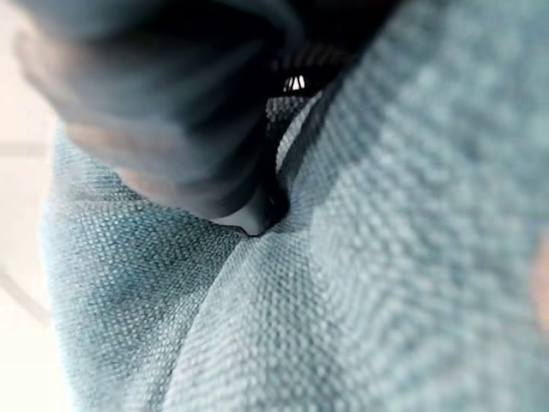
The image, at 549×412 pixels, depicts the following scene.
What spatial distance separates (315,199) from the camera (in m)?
0.073

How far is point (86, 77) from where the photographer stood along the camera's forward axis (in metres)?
0.047

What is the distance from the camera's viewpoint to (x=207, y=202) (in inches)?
3.08

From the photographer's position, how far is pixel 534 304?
0.131ft

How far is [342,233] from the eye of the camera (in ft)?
0.219

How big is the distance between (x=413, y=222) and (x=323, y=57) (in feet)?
0.162

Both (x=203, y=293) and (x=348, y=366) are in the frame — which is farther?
(x=203, y=293)

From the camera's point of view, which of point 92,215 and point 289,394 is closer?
point 289,394

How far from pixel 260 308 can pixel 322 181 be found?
38 millimetres

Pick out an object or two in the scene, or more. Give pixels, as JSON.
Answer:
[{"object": "cloth", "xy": [343, 257]}]

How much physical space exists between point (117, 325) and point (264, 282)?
5.3 centimetres

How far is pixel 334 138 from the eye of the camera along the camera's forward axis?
68 millimetres

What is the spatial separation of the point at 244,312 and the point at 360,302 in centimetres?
3.1

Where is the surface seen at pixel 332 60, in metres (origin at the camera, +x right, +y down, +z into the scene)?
(0.019, -0.043, 0.073)

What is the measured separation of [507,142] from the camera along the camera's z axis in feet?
0.140

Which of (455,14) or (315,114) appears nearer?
(455,14)

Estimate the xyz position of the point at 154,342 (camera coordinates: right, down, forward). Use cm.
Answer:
(-3.5, 4.0, 8.8)

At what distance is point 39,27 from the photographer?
1.56 inches
